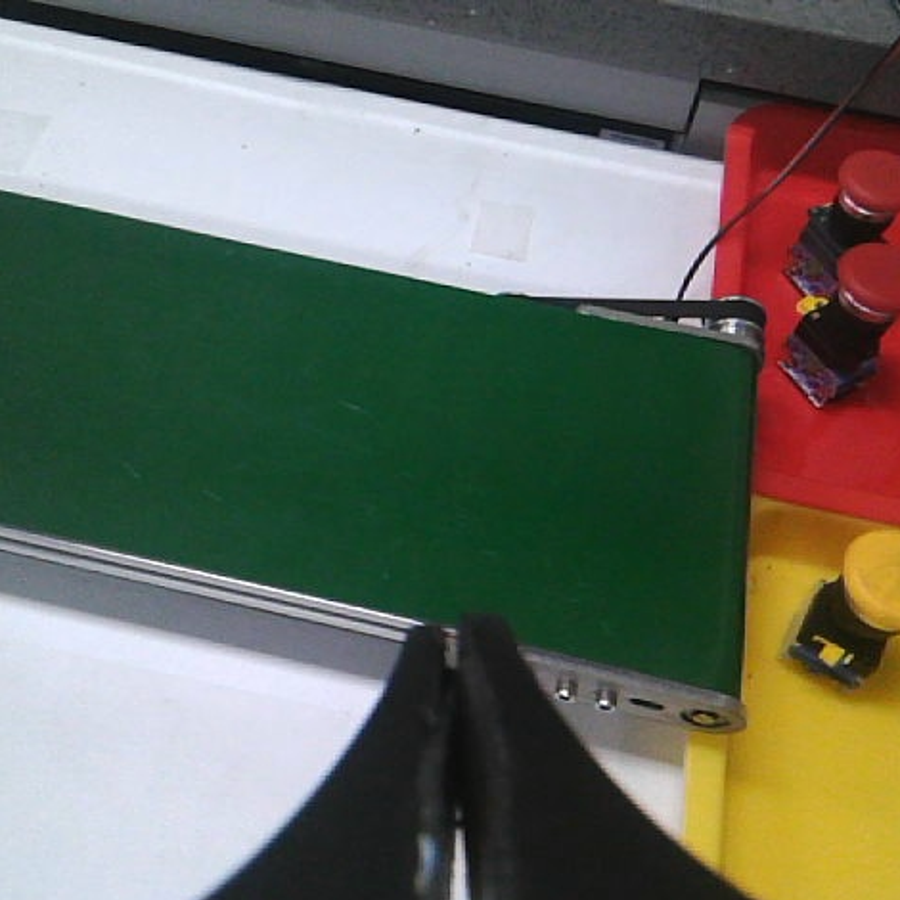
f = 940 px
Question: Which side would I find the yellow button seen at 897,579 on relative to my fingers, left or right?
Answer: Right

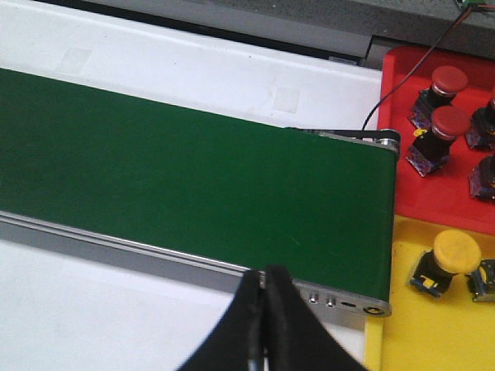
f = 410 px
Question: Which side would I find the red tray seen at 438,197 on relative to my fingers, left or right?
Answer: Right

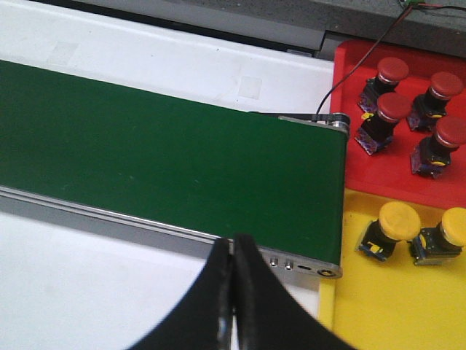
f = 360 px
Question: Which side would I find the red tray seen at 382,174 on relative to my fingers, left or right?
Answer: Right

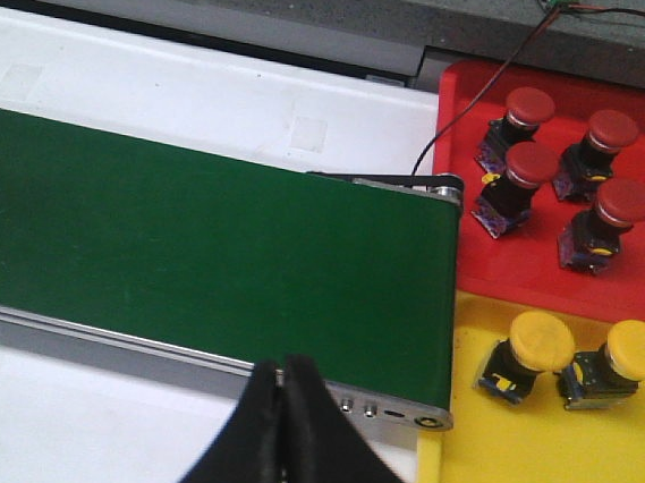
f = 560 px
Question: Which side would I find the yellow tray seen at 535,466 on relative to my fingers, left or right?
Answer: Right

